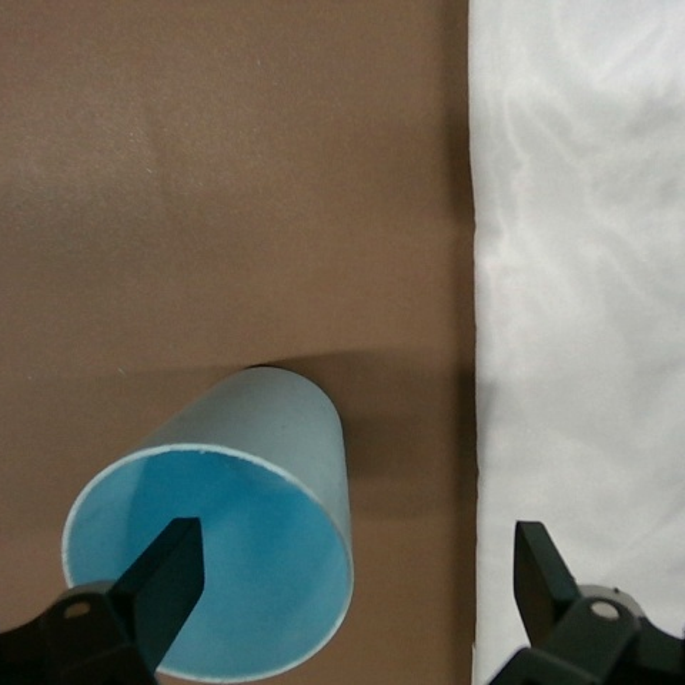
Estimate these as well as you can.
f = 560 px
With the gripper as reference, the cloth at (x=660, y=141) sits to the right.
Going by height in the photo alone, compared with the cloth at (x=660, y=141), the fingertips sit lower.
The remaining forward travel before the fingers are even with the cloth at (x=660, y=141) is 1.1 in.
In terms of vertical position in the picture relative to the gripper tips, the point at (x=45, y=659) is further down.
